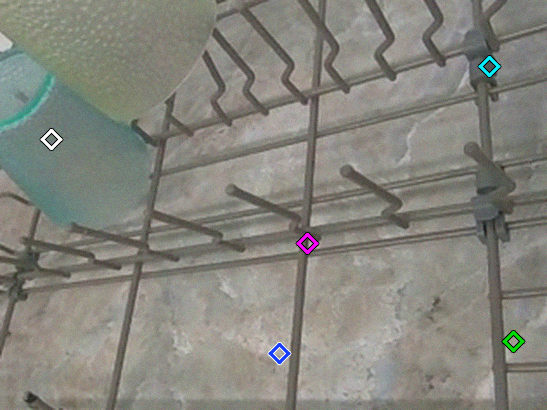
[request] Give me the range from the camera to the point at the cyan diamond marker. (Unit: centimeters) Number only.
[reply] 31.9
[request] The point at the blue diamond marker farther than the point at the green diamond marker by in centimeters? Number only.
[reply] 5.5
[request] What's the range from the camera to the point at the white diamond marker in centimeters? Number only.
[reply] 34.1
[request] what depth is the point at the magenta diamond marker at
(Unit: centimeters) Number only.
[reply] 37.2
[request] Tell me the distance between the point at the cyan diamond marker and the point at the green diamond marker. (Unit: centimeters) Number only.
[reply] 12.3
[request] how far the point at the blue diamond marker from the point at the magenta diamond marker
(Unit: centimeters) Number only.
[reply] 6.1
